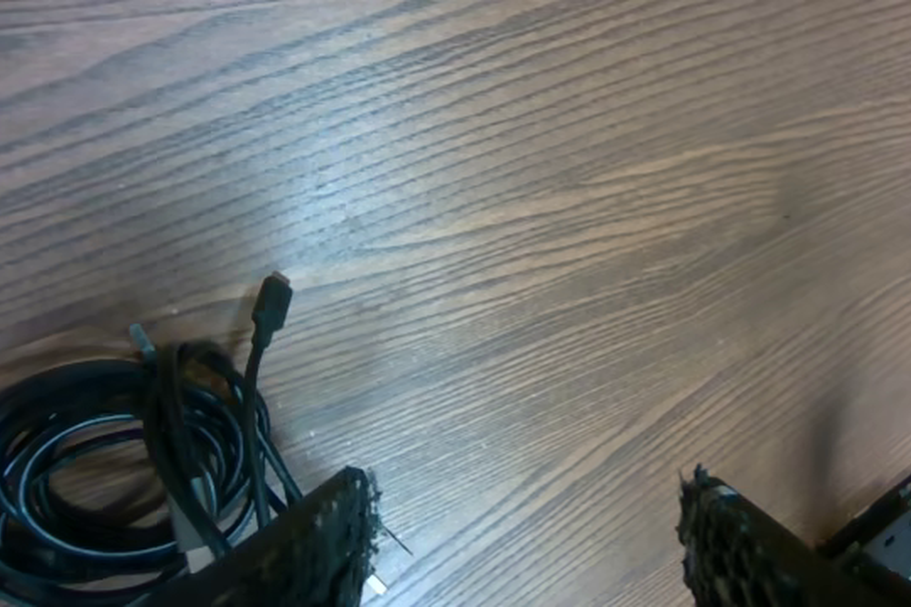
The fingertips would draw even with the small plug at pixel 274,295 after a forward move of 17 centimeters.
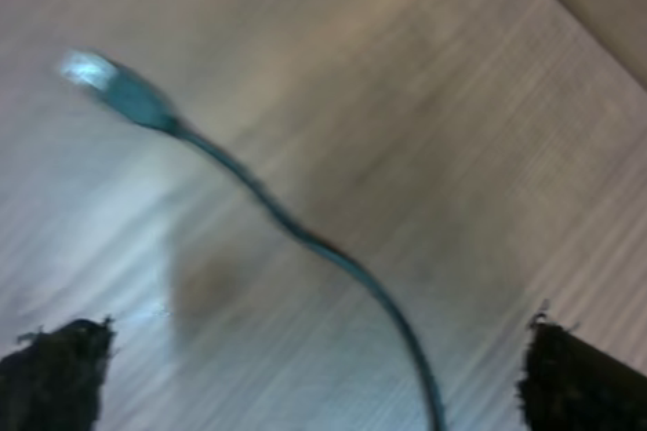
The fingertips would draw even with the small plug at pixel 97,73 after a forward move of 11 centimeters.
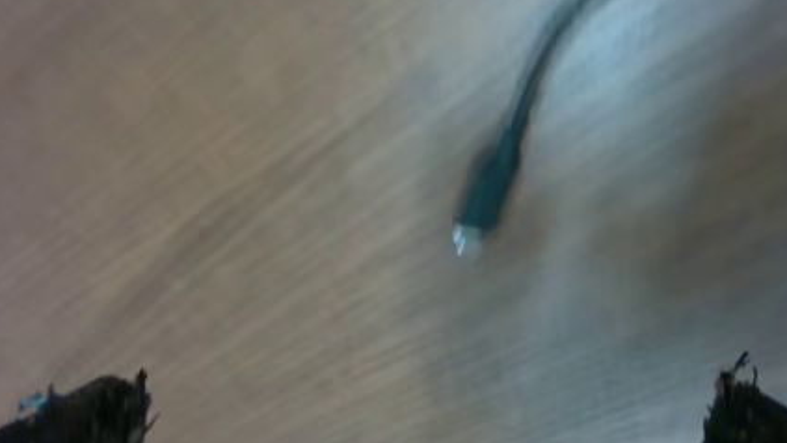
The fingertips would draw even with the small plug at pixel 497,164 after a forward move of 9 centimeters.
